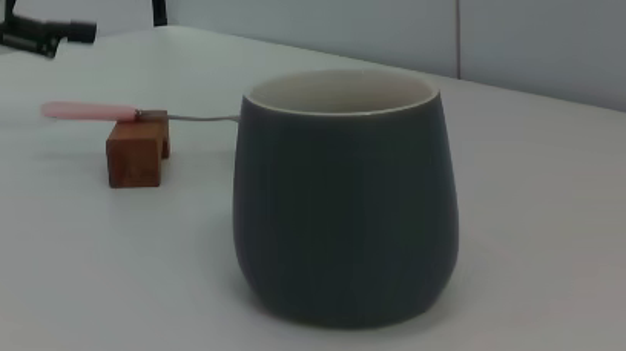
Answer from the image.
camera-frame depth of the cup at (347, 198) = 37 cm.
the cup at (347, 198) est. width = 9 cm.
